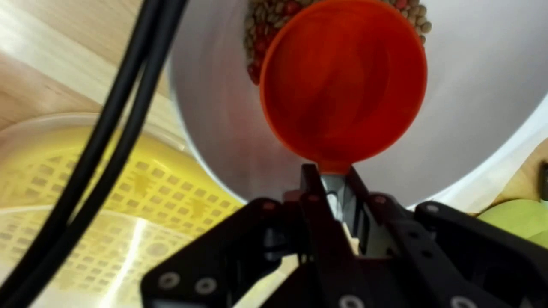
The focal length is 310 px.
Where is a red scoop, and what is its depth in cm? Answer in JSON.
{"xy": [342, 85], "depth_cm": 18.4}
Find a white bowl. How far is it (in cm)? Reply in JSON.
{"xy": [479, 85], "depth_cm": 17.0}
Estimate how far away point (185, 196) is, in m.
0.22
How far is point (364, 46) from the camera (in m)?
0.17
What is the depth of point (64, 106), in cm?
18.4
